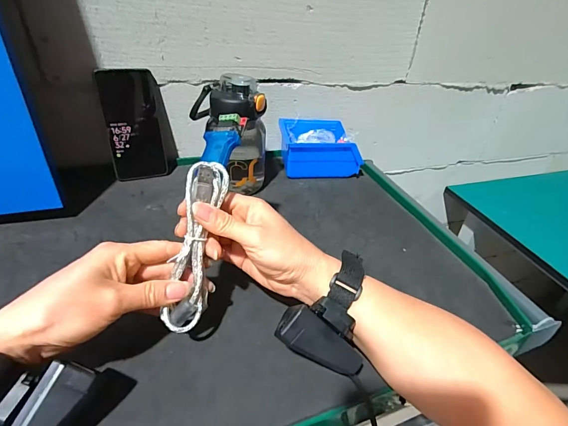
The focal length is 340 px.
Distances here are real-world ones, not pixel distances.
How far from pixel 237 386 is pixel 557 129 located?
1113 mm

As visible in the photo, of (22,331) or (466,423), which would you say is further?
(466,423)

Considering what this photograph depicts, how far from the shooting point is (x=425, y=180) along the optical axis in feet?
2.807

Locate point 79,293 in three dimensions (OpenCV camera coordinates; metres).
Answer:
(-0.142, 0.056, 0.250)

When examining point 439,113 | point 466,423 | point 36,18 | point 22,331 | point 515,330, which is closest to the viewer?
point 22,331

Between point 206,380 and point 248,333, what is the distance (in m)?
0.056

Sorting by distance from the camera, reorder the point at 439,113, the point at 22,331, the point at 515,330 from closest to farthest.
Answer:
the point at 22,331
the point at 515,330
the point at 439,113

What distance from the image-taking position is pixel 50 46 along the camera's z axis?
1.577ft

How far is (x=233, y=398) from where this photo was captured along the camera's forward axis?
11.24 inches

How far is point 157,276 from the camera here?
0.308 metres

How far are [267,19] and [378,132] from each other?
0.320 metres

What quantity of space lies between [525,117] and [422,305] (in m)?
0.834

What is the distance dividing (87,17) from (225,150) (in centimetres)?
30.8

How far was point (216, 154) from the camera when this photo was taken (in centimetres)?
33.5

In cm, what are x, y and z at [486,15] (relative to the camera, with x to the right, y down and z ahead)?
(40.8, -39.8, 66.2)

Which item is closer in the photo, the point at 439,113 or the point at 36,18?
the point at 36,18

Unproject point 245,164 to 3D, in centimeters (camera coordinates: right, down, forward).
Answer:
(-5.4, -7.1, 50.7)

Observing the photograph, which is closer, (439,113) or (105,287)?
(105,287)

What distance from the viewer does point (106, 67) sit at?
1.646ft

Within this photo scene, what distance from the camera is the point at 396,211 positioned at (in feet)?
1.755

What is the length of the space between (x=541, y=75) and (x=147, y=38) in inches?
34.45

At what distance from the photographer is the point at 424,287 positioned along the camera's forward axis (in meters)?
0.400

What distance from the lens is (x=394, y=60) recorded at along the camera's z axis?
644 millimetres
